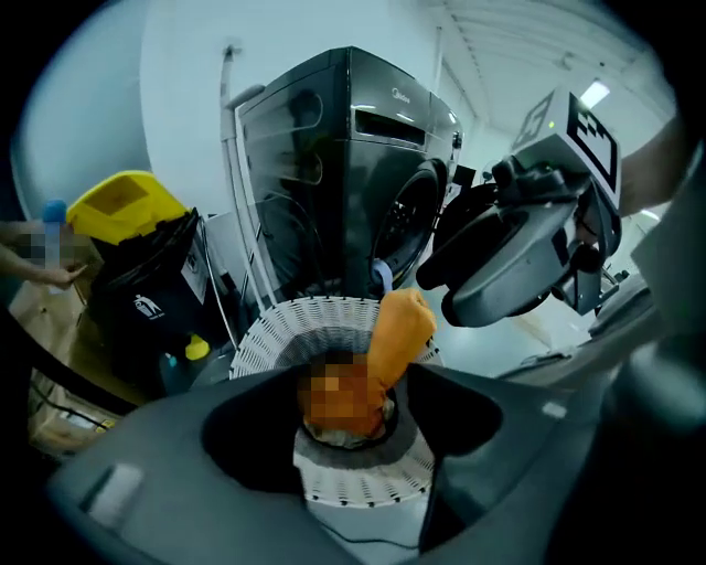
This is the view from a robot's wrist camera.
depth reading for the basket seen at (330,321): 437 mm
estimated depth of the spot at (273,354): 374 mm
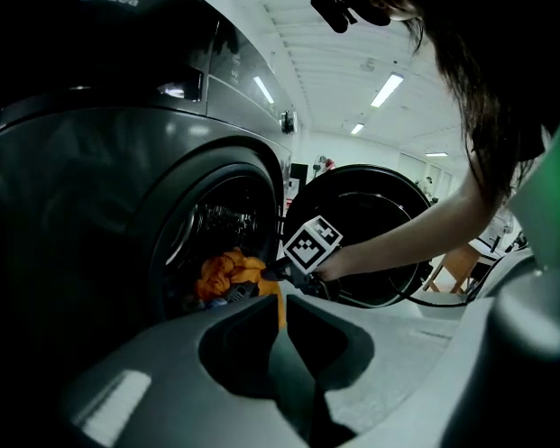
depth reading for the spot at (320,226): 233 mm
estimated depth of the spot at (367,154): 4190 mm
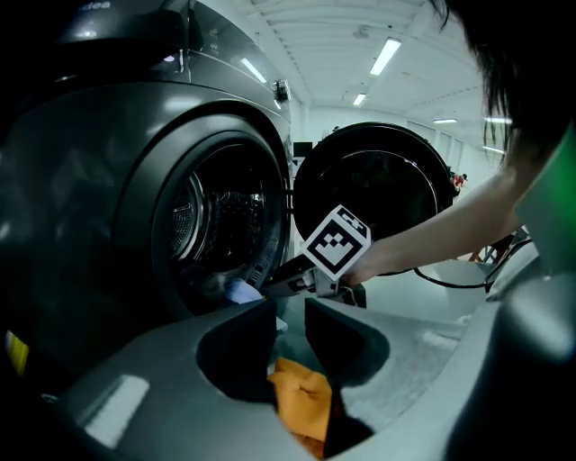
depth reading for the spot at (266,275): 400 mm
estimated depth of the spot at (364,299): 205 mm
